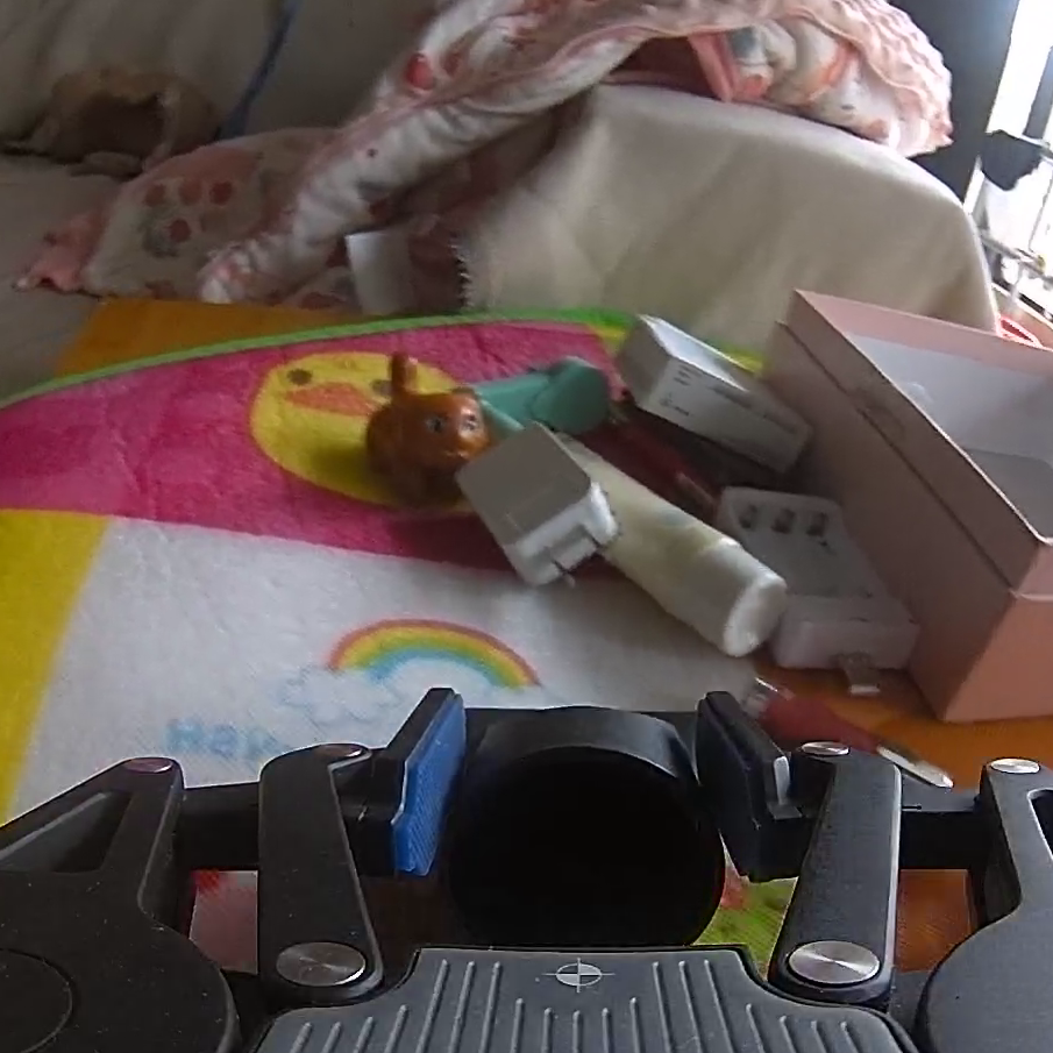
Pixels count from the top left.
Prompt: The white case at (818, 589) stays where it is. Does the white charger need to be moved left or right to reach it?
Response: right

Prompt: Getting the small white carton at (708, 397) to the white charger means moving it which way on screen, right or left?
Response: left

Prompt: If someone slid the black round container at (585, 839) over to the white charger, would it travel up or down in the frame?
Response: up

Prompt: Which side of the image would the brown toy animal move toward on its way to the white case at (818, 589), the left or the right?
Response: right

Prompt: To get to the black round container at (585, 839), which way along the depth axis does the white tube move, closer to the camera or farther from it?
Response: closer

